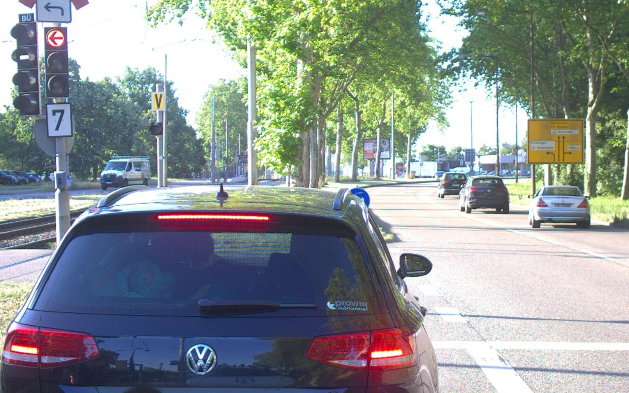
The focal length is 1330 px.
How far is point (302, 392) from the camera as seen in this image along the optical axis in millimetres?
4702

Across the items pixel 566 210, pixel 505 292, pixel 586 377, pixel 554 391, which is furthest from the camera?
pixel 566 210

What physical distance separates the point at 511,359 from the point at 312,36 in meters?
31.6

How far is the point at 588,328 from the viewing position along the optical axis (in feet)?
44.0

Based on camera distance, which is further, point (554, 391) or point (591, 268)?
point (591, 268)

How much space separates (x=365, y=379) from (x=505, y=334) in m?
8.08

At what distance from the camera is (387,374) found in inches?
191

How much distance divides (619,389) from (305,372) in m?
5.35

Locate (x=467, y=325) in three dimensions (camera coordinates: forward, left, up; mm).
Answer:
(13413, -1544, -1285)

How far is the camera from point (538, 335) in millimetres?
12679

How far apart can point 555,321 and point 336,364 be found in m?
9.42

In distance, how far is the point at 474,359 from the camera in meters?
11.0

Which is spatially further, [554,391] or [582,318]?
[582,318]

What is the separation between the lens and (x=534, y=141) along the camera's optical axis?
67.3m

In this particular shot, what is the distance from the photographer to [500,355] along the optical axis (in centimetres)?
1127

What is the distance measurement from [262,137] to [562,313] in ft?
94.2

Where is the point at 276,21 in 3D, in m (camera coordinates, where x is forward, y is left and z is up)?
(41.89, 1.19, 5.47)

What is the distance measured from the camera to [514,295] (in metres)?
16.7

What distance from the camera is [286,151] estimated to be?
40.6 m

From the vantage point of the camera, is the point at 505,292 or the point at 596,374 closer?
the point at 596,374

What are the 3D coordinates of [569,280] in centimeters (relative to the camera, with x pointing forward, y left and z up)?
(1931, -370, -121)

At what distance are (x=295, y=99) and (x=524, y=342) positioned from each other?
29649mm

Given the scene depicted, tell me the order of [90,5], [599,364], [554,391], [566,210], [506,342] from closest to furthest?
[554,391] → [599,364] → [506,342] → [90,5] → [566,210]
